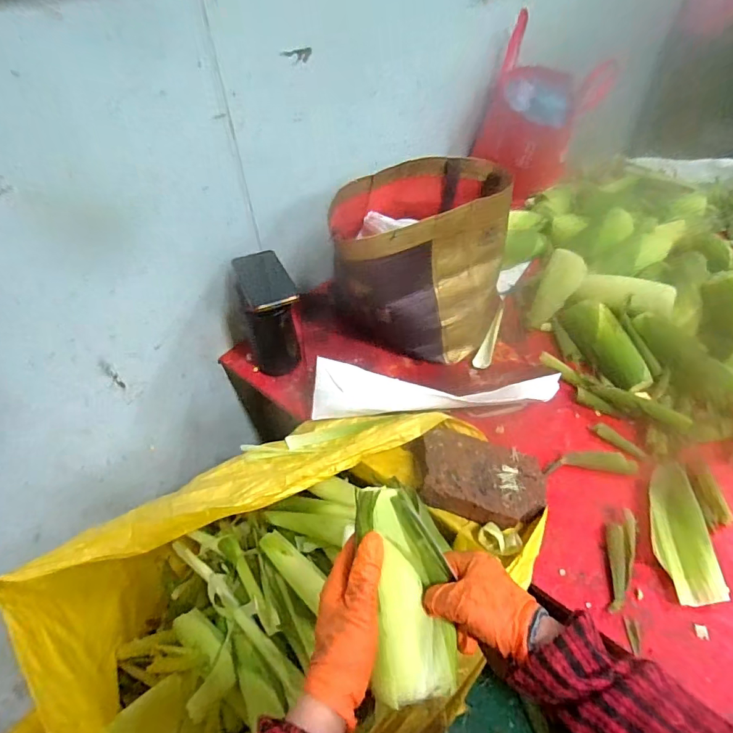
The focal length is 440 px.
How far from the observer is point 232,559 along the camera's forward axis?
68.6 centimetres

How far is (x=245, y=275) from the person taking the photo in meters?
0.71

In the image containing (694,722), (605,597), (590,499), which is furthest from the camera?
(590,499)

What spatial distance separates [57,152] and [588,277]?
2.921ft

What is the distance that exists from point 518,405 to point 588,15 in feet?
6.15

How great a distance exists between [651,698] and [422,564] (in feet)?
0.62

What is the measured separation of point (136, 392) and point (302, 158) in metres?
0.51

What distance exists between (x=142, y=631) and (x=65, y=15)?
2.897 feet

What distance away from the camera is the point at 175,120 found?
60.8 cm

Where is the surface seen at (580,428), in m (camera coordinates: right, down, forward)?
(0.358, 0.103, 0.737)

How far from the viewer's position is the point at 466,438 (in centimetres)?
66.4

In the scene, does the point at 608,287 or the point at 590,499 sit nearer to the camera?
the point at 590,499

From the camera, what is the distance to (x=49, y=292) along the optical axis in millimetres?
570

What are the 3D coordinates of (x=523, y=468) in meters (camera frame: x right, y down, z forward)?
(0.225, 0.146, 0.632)

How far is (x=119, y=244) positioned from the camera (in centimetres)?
61.5

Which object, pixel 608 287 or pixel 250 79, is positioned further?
pixel 608 287

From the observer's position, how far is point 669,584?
0.57 m

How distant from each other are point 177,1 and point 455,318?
1.950 ft

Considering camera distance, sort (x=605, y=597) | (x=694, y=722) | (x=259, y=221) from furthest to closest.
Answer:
(x=259, y=221) → (x=605, y=597) → (x=694, y=722)

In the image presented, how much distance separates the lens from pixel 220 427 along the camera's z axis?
0.95 meters

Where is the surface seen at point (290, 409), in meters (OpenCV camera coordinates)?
(-0.137, 0.077, 0.796)

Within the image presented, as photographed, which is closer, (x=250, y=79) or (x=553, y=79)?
(x=250, y=79)

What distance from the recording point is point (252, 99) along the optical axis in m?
0.68
